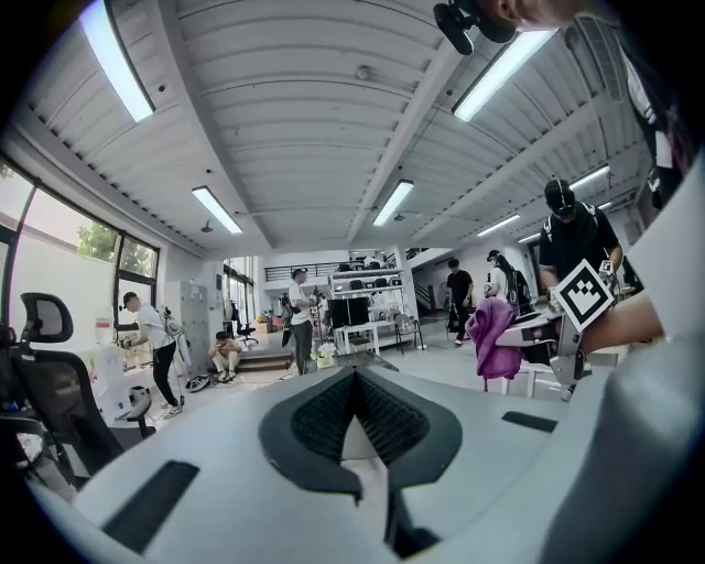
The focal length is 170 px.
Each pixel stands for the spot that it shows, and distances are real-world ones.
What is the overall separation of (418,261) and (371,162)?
12.788 ft

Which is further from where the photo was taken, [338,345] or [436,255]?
[436,255]

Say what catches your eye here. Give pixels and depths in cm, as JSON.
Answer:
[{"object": "purple cloth", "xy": [487, 337], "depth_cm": 21.4}]

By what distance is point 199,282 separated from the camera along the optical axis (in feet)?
10.976

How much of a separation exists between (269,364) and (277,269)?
285.5cm

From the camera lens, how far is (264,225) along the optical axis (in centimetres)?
311.4

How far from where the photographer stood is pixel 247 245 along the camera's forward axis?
373.5 cm

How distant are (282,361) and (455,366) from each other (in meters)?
3.199

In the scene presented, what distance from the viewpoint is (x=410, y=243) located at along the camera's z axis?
15.424 ft

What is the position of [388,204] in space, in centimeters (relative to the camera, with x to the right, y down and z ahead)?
(54.9, -120.6, 235.9)

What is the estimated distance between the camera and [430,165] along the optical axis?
2018mm

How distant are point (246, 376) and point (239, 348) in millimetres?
542

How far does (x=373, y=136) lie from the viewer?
1524mm

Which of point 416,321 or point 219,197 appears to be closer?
point 219,197

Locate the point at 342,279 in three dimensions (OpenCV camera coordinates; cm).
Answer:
(-25.3, -12.0, 424.1)

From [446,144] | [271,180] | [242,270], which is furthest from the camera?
[242,270]

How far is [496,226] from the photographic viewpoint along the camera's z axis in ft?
10.413

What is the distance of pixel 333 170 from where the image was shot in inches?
79.58
